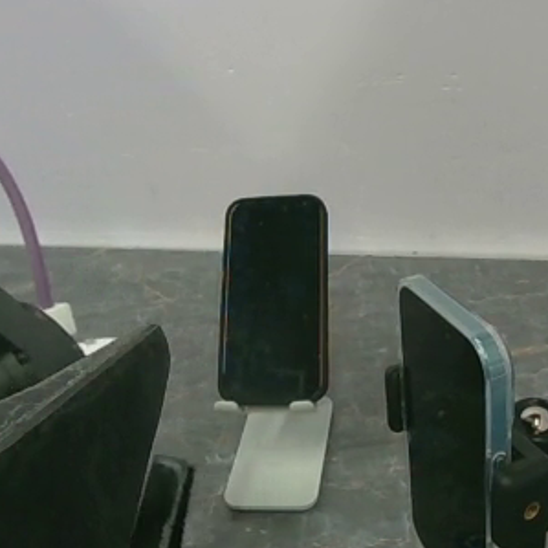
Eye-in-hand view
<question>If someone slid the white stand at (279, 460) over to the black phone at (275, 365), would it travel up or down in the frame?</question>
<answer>up</answer>
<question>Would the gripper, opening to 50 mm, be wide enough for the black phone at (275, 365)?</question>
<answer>no</answer>
